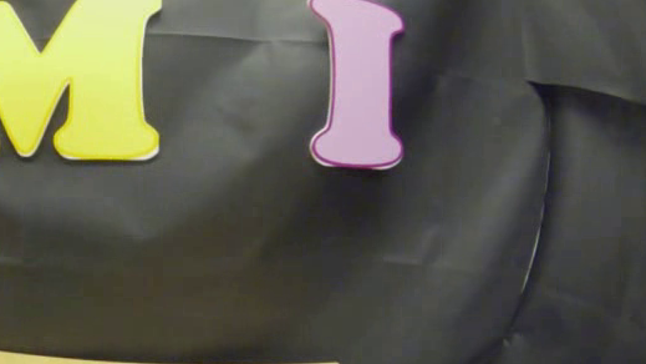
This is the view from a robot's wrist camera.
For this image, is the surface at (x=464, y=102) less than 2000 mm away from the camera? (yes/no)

Yes

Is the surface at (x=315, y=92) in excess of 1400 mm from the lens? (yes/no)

No

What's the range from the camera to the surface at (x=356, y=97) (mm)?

602

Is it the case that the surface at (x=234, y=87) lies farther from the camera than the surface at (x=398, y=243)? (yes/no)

No

